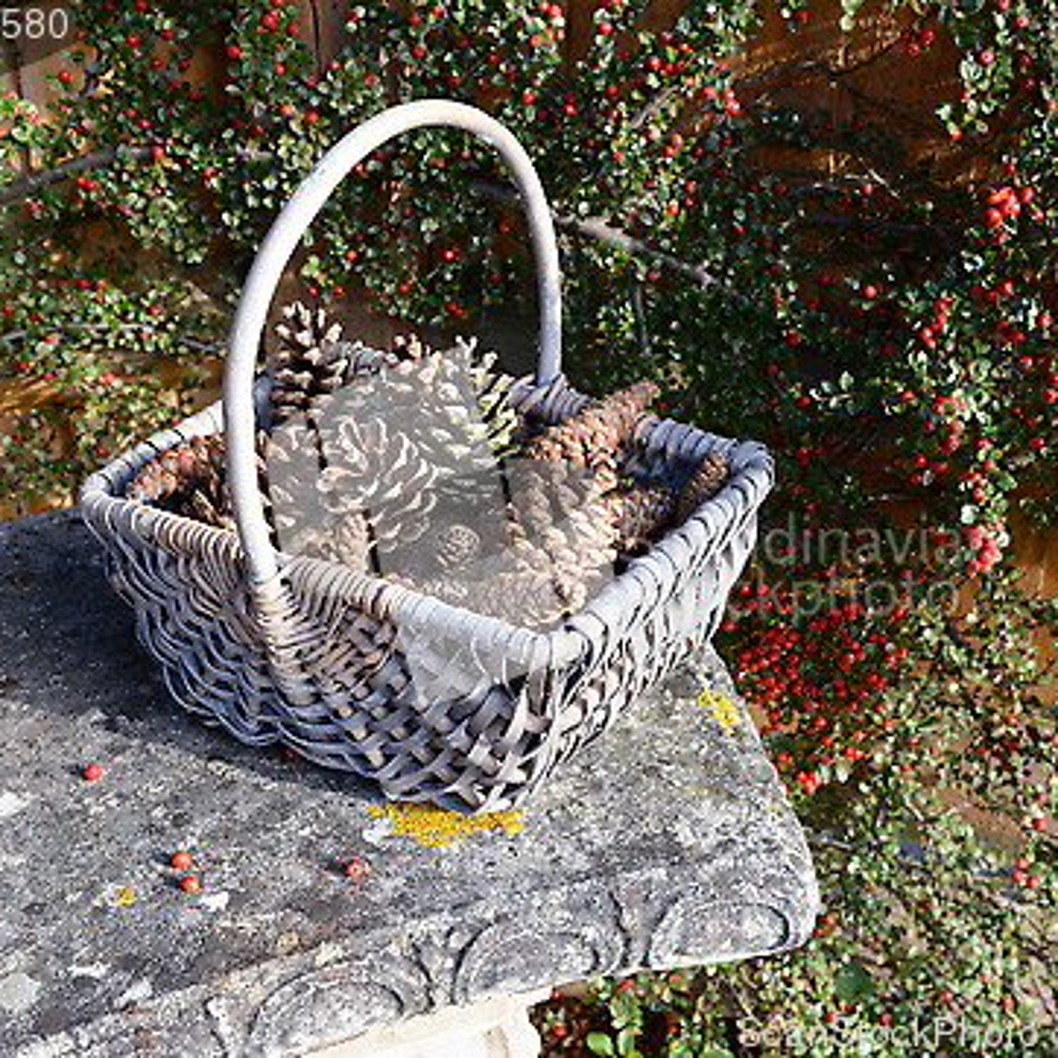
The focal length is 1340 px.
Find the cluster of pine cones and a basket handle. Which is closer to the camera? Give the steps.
Cluster of pine cones: at (436, 474), depth: about 78.2 cm
Basket handle: at (276, 270), depth: about 67.4 cm
Comparison: 67.4 < 78.2
Closer: basket handle
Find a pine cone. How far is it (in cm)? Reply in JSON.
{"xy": [594, 428], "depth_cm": 84.1}
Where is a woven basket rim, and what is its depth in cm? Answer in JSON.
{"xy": [413, 600], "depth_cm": 66.2}
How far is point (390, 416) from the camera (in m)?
0.777
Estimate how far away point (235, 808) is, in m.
0.731
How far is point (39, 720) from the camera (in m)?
0.779
